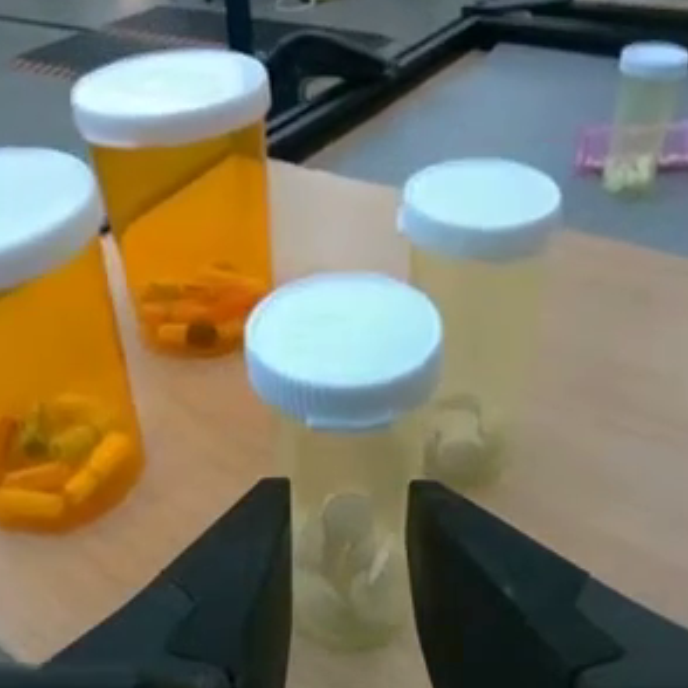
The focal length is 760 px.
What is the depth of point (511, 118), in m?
0.42
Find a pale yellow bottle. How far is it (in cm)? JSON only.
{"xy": [480, 204], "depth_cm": 12.9}
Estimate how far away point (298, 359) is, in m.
0.10
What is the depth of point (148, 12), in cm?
334.0
